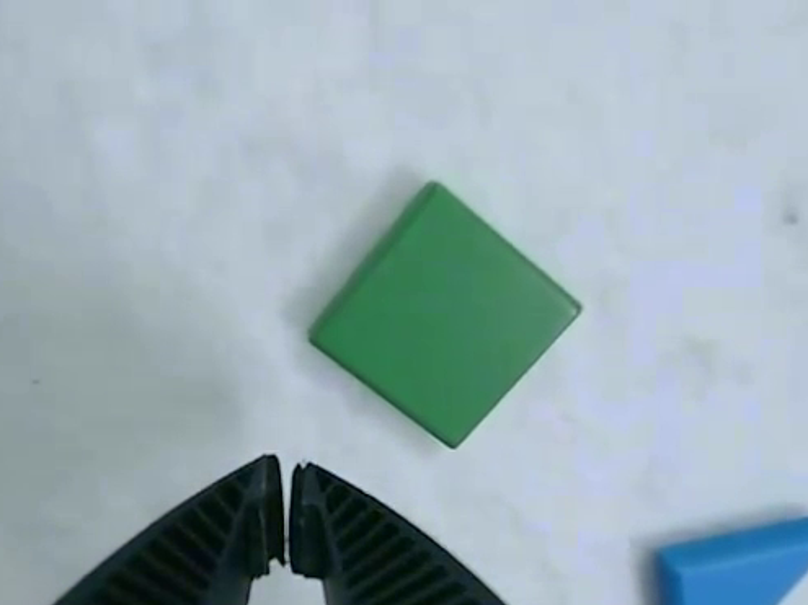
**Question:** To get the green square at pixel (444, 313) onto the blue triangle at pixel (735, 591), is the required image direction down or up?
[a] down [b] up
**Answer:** [a]

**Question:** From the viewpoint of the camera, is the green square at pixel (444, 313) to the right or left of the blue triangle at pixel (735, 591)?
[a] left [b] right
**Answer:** [a]

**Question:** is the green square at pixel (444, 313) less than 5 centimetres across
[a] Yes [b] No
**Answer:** [a]

